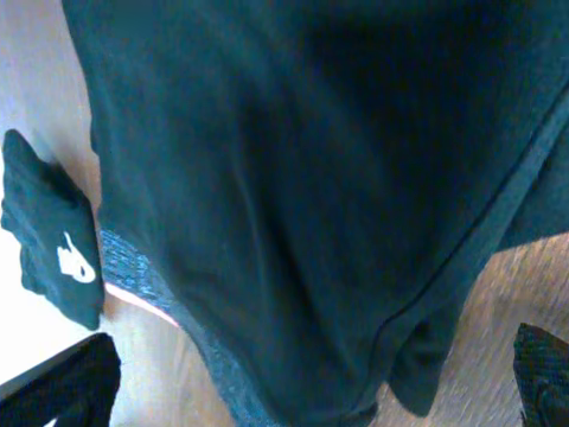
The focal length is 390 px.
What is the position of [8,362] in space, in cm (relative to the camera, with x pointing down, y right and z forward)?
(23.8, -43.9, 62.9)

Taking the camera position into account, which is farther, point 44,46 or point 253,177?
point 44,46

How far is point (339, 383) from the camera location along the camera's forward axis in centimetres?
12.4

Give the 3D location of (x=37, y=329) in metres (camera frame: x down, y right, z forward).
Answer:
(0.188, -0.402, 0.640)

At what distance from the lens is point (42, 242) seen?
0.329 metres

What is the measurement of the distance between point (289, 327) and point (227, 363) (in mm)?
46

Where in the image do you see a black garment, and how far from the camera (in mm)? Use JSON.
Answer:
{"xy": [317, 154], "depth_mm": 112}

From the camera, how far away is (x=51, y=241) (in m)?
0.320

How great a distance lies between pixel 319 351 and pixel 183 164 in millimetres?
90

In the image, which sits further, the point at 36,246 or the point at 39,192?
the point at 36,246

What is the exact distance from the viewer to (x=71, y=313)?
367mm

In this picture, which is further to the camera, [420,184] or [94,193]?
[94,193]

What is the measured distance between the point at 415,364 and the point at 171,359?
219mm

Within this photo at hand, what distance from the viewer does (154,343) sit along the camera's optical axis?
0.990 ft

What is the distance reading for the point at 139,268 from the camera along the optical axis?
20.8 cm

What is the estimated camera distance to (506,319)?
0.339 ft

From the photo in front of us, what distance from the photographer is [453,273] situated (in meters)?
0.092

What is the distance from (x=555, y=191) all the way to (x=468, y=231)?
0.019 metres
